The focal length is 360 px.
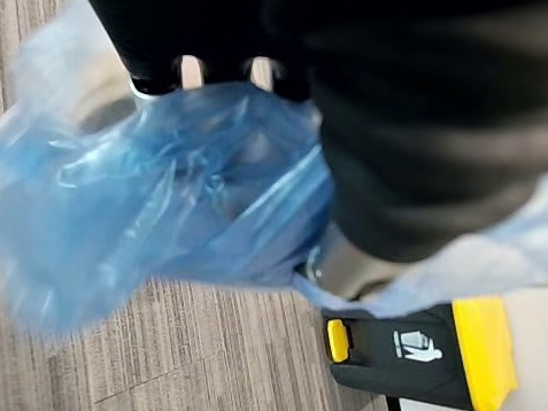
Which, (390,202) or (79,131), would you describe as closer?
(390,202)

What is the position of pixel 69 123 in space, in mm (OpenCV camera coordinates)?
(-69, -28, 126)

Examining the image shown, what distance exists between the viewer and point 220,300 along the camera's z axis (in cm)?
81.0

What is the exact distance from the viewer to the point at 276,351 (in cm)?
87.4

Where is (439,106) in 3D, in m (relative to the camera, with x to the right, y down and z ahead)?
(0.026, -0.016, 0.056)

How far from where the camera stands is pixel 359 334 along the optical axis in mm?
1008

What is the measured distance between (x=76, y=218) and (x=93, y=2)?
0.233 feet

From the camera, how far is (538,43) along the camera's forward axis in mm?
45

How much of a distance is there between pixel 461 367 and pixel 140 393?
716mm

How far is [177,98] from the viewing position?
114 millimetres

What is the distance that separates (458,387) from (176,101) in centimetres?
98.6

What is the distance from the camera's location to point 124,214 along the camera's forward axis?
0.114 metres

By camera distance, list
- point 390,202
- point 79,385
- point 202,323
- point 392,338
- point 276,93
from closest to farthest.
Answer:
point 390,202, point 276,93, point 79,385, point 202,323, point 392,338

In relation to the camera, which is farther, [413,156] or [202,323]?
[202,323]

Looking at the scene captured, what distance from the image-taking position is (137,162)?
11.3cm

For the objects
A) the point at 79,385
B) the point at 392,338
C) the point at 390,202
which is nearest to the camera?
the point at 390,202

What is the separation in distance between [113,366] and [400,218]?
0.706 m

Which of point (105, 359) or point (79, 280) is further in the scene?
point (105, 359)

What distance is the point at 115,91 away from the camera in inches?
5.11

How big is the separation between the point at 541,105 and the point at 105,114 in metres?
0.123

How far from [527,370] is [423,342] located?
0.420 meters

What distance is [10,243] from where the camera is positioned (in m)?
0.123

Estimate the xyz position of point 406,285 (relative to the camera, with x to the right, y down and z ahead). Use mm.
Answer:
(43, 26, 114)
